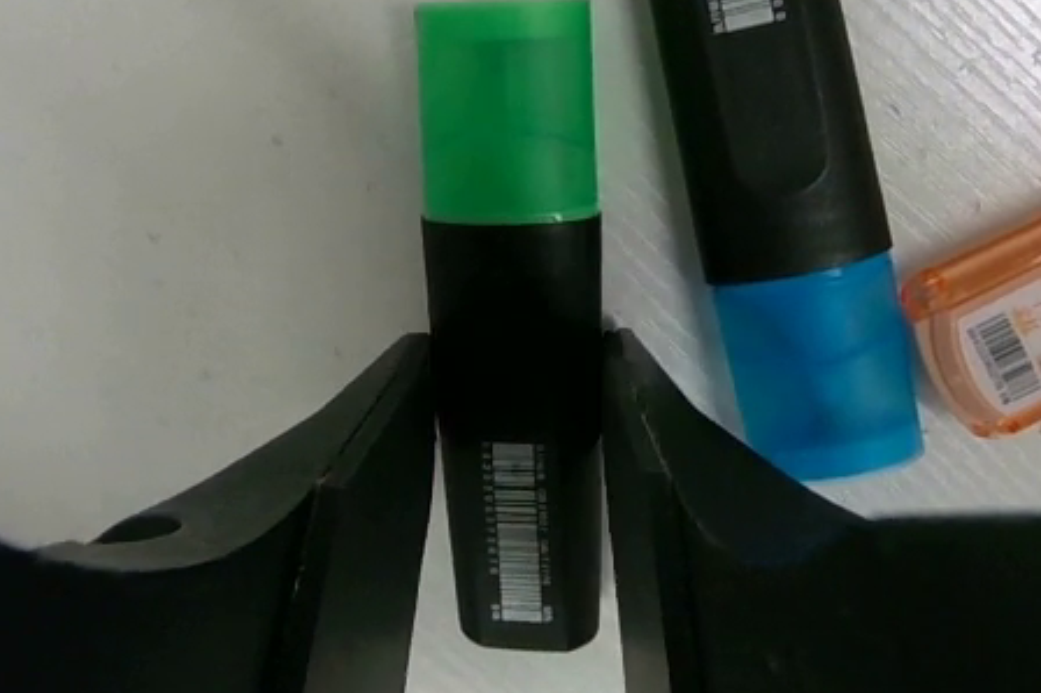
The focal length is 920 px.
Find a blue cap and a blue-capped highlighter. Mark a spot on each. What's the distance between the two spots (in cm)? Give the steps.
Blue cap: pixel (819, 340), depth: about 13.0 cm
Blue-capped highlighter: pixel (751, 38), depth: about 12.7 cm
Difference in the image plane: about 4.3 cm
Depth difference = 13.0 - 12.7 = 0.3 cm
Distance = sqrt(difference in the image plane^2 + depth difference^2) = sqrt(4.3^2 + 0.3^2) = 4.3 cm
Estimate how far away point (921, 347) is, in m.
0.134
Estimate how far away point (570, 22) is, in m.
0.123
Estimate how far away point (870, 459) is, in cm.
13.5
